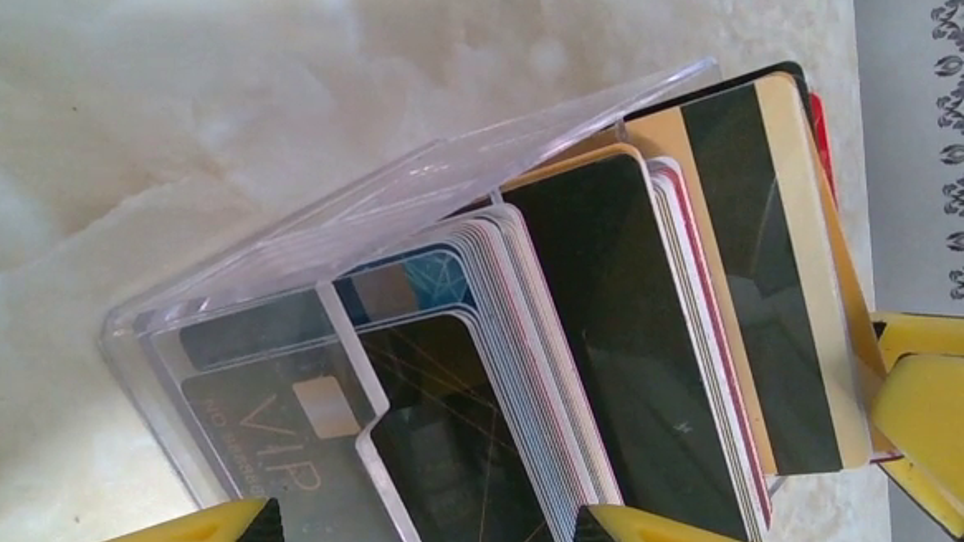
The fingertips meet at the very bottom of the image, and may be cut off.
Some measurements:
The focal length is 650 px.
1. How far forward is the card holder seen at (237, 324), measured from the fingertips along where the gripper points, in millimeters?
20mm
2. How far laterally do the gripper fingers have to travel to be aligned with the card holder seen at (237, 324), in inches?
left by 1.2in
